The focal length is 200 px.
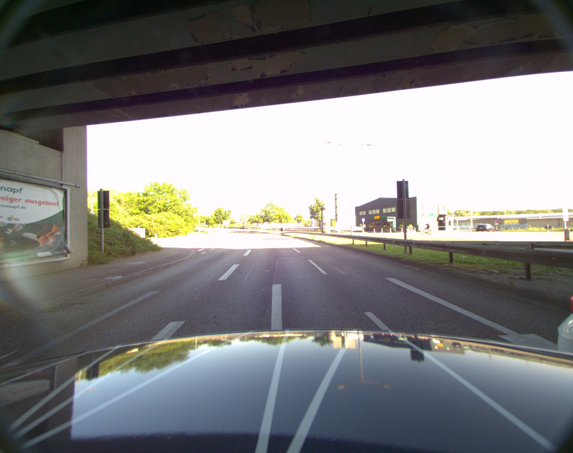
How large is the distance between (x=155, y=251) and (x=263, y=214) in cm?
4795

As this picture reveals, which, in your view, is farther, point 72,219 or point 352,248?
point 352,248

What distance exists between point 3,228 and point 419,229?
49549mm

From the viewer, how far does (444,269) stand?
648 cm

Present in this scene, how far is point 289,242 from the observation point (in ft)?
77.5

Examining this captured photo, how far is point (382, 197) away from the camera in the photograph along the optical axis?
48.8 meters

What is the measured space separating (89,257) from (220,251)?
7.93m

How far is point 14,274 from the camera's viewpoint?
622 centimetres

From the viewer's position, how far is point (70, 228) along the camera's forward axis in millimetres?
7815

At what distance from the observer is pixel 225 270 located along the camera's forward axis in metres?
8.50

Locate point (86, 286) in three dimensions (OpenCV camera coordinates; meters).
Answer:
(-5.93, 1.71, 5.94)

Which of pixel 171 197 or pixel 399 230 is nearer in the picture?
pixel 399 230

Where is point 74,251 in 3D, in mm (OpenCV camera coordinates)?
(-8419, 885, 7935)

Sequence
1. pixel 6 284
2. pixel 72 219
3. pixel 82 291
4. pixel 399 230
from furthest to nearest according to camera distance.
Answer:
1. pixel 399 230
2. pixel 72 219
3. pixel 6 284
4. pixel 82 291

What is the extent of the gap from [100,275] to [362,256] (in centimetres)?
1138

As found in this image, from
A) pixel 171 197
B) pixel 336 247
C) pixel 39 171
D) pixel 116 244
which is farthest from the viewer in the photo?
pixel 171 197

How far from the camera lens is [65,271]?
25.0 ft

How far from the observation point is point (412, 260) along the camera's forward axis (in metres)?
8.17

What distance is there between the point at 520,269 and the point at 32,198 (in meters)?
13.8

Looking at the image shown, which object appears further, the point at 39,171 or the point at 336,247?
the point at 336,247

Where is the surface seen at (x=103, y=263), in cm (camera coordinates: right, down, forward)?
(-816, 152, 893)

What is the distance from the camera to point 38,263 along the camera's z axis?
22.0 ft

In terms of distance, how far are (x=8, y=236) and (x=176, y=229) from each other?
42.9 meters
